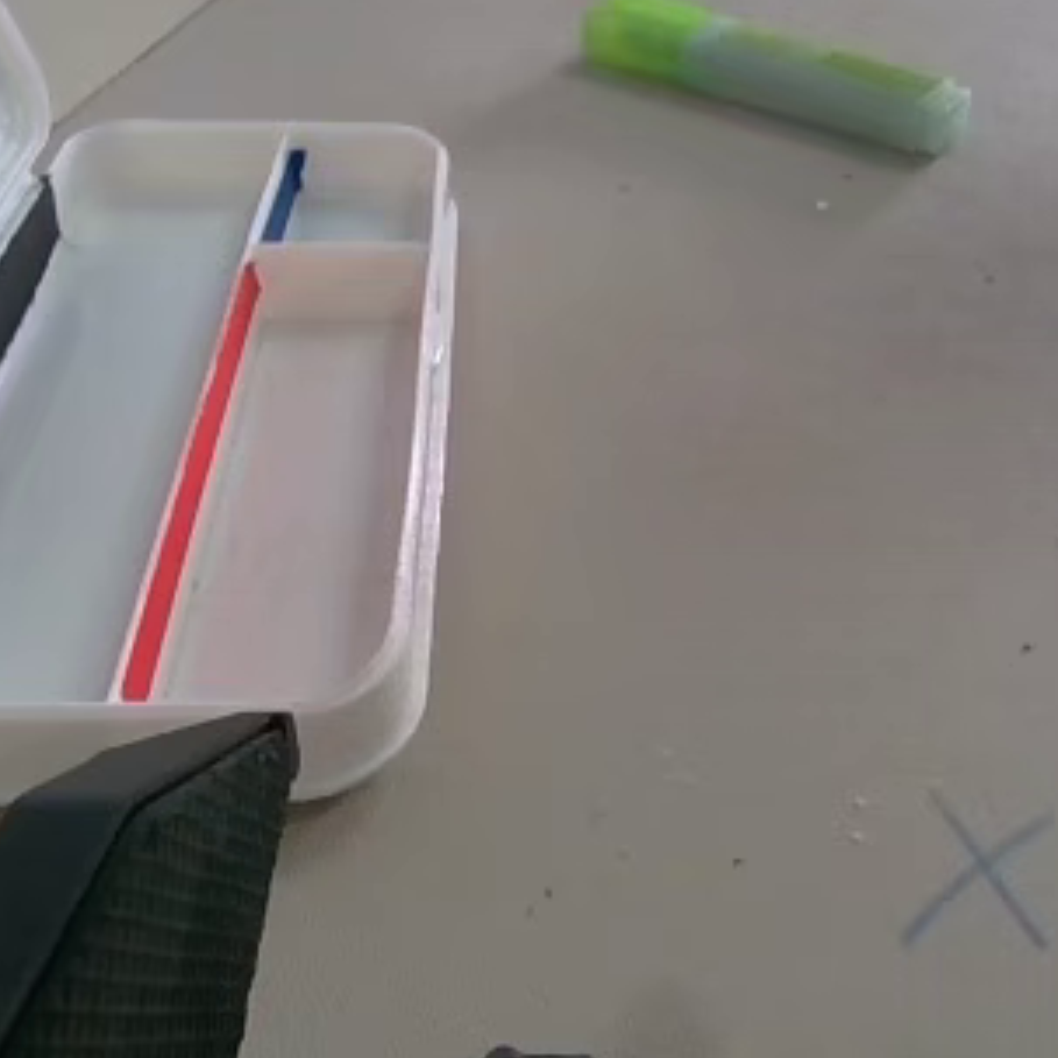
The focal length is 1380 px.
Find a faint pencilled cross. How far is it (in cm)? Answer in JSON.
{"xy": [975, 871], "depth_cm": 19.3}
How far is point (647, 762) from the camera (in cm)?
20.6
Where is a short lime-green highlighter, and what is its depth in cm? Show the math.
Position in the image: (780, 75)
Opposite edges: (587, 18), (963, 125)
Span in pixels = sqrt((963 - 587)**2 + (125 - 18)**2) = 391 px
Physical span ~ 11.4 cm
Distance = focal length * physical span / span in pixels = 1380 * 11.4 / 391 = 40.2 cm
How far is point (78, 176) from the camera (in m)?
0.308
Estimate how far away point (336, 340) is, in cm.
28.4
